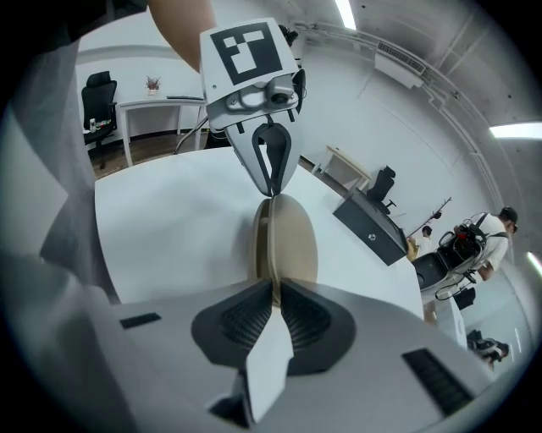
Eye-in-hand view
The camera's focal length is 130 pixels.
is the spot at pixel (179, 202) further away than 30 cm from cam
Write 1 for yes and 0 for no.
0
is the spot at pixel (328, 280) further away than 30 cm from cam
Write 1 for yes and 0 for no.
0
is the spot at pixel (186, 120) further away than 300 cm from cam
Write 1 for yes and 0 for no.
0
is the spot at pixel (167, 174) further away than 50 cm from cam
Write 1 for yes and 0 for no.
0
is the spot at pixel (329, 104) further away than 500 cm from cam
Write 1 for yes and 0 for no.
0
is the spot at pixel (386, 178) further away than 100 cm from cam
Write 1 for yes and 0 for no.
1
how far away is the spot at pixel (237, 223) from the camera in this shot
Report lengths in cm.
The estimated depth of the spot at pixel (237, 223) from the camera is 20.5 cm.
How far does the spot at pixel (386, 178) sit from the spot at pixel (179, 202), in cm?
As the crow flies, the spot at pixel (179, 202) to the spot at pixel (386, 178) is 348.0 cm.
